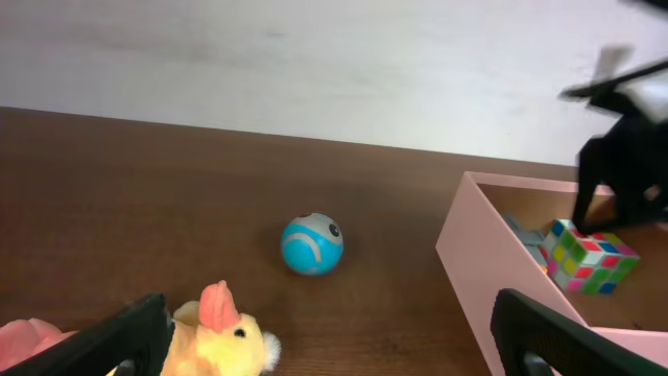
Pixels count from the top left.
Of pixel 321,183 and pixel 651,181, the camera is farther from pixel 321,183.
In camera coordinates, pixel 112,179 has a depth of 422mm.
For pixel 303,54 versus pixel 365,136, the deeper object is pixel 365,136.
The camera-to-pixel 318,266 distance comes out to 303mm.
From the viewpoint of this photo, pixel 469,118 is 629mm away.
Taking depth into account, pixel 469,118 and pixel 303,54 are 323mm apart.
